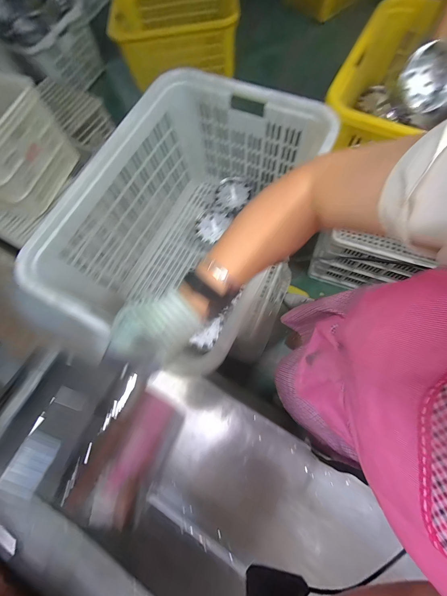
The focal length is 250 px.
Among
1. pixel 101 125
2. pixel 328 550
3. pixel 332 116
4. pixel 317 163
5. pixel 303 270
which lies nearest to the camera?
pixel 317 163

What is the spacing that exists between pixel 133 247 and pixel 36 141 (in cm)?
53.5

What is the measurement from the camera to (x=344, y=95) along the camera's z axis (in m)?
1.209

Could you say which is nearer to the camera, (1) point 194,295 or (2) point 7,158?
(1) point 194,295

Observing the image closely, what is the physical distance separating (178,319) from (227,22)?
2563 mm

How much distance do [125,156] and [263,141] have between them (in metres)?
0.480

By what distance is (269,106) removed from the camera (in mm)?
780

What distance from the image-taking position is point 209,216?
40.19 inches

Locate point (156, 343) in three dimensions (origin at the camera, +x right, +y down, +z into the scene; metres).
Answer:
(-0.069, 0.047, 0.255)

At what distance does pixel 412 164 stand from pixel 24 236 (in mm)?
1269

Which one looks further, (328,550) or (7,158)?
(7,158)

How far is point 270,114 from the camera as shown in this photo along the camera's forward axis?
796 millimetres

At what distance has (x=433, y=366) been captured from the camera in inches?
6.73

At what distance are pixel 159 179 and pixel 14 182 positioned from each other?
517 millimetres

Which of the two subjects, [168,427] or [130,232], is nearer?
[168,427]

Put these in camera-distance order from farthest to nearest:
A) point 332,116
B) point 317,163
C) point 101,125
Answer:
point 101,125
point 332,116
point 317,163

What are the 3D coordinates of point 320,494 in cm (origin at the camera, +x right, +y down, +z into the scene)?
(21.7, 44.2, 55.6)

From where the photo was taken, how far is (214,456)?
23.31 inches

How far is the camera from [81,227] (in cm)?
75.8

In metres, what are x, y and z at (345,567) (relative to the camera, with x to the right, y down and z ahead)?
(0.244, 0.538, 0.495)

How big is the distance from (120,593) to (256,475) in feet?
1.026

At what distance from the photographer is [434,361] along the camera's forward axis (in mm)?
172

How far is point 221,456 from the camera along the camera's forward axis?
59.6 cm
